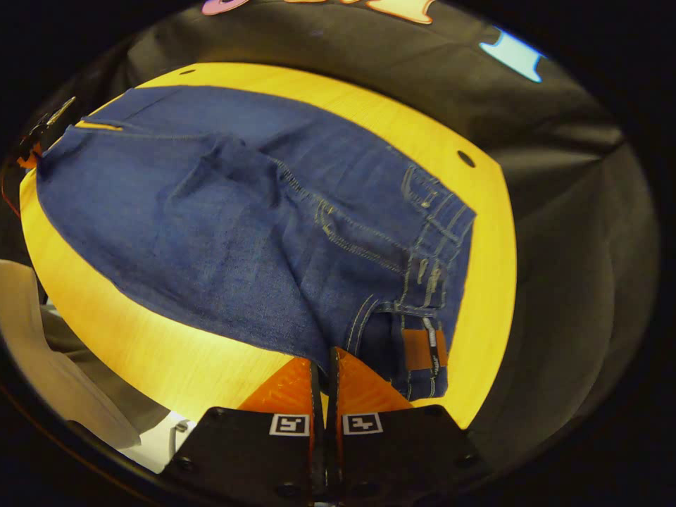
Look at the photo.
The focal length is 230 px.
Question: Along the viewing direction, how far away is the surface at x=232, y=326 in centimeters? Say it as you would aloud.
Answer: sixteen centimetres

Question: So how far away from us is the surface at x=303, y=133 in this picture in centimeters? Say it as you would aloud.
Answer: twenty-five centimetres

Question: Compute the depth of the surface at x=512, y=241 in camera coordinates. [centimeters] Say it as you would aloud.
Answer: thirty-two centimetres

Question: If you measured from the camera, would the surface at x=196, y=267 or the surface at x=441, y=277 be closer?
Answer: the surface at x=196, y=267

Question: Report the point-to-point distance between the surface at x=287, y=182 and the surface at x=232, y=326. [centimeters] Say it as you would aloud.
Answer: seventeen centimetres

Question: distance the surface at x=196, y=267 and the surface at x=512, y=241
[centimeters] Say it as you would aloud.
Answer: forty-seven centimetres

